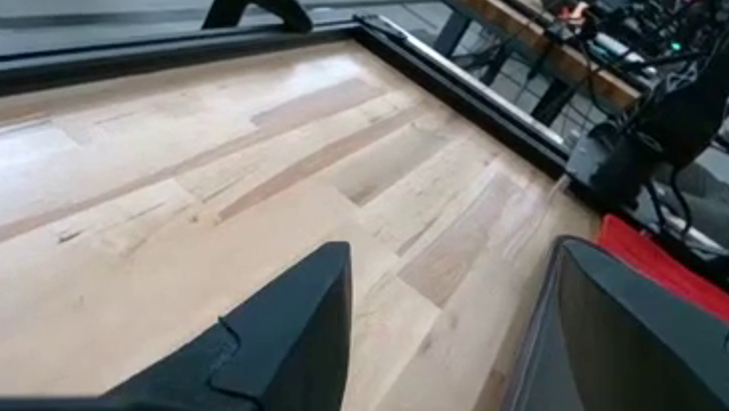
camera to point x=248, y=248 longer than camera to point x=712, y=128? Write 1 for yes and 0 for no. 0
Point x=400, y=356 is how far from the camera? Roughly is fine. Reply in plain English. Looks like 371 millimeters.
what depth is point x=166, y=182 at
Roughly is fine. Reply in plain English. Approximately 395 millimeters.
